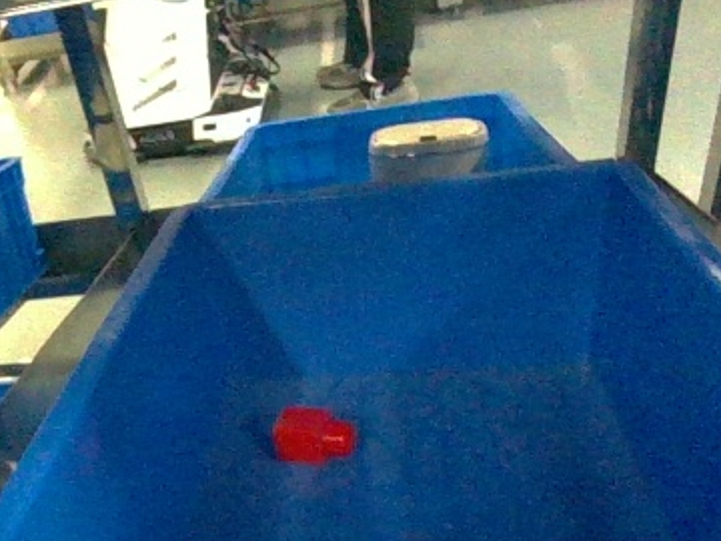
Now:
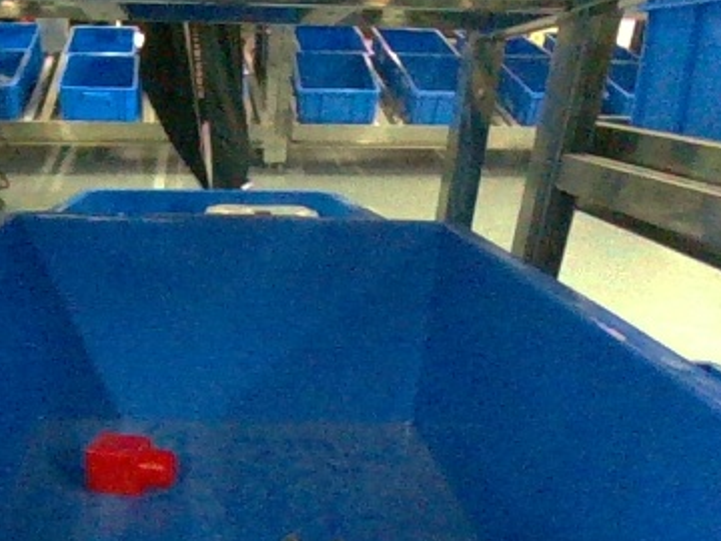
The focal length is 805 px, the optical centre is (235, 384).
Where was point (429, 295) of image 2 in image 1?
[601, 239]
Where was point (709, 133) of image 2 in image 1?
out of view
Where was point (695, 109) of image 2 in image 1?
out of view
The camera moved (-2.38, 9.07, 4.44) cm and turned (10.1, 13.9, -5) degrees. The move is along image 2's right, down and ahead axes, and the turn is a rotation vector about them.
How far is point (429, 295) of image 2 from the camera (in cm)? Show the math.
In image 1: (601, 239)
Lens distortion: small
With the camera's turn undone = (601, 239) rotated by (-10.1, -13.9, 5) degrees = (386, 410)
Disparity in y = 410 - 295 = 115 px
Pixels from centre = 410 - 384 = 26 px
Depth = (focal length × move down - pixels from centre × move ahead) / disparity = (805 × 9.07 - 26 × 4.44) / 115 = (7301.35 - 115.44) / 115 = 7185.91 / 115 = 62.5 cm
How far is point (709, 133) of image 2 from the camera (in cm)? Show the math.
In image 1: out of view, so can't triangulate
Estimated depth ≈ 88.2 cm
